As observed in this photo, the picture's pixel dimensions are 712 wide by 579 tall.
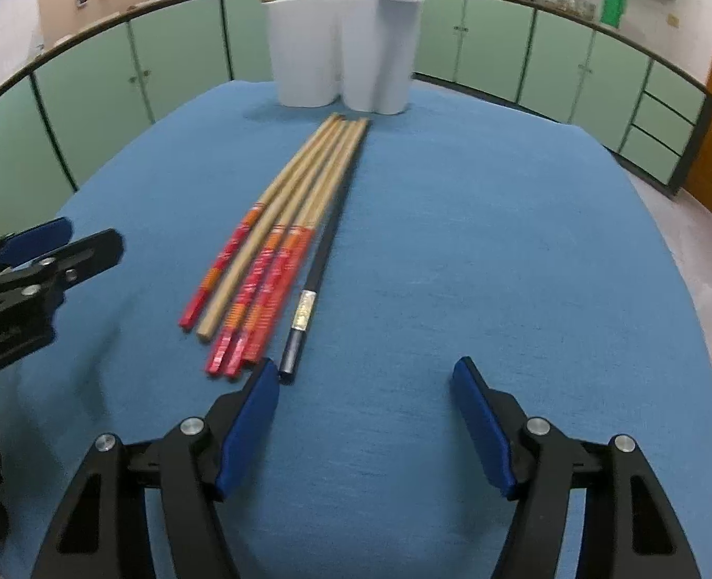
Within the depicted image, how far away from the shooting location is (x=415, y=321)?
14.0 centimetres

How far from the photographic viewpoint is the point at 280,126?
268 mm

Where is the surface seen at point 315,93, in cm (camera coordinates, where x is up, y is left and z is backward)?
(19.9, 4.3, -28.2)

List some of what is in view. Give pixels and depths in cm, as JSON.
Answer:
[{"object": "white two-part utensil holder", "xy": [345, 52], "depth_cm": 23.7}, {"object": "blue tablecloth", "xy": [471, 256], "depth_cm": 16.4}]

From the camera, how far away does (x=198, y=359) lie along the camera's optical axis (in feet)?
0.42

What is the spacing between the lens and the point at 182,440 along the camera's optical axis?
0.212 feet

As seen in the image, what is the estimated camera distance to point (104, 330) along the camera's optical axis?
0.14 meters

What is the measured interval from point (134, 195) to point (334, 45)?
0.22 metres

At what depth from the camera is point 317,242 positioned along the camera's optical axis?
0.17m

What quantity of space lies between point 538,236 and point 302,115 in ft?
0.80

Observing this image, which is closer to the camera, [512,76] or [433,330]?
[433,330]

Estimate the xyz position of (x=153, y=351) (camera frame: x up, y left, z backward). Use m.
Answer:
(-0.030, 0.097, -0.130)

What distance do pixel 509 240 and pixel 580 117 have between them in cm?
197.7

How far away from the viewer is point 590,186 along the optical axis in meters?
0.22

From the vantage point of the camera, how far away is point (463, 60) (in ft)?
5.40

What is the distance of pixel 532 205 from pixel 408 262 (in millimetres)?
112

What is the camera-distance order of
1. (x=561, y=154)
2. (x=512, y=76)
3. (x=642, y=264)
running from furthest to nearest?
(x=512, y=76) > (x=561, y=154) > (x=642, y=264)

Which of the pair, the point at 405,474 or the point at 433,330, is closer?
the point at 405,474
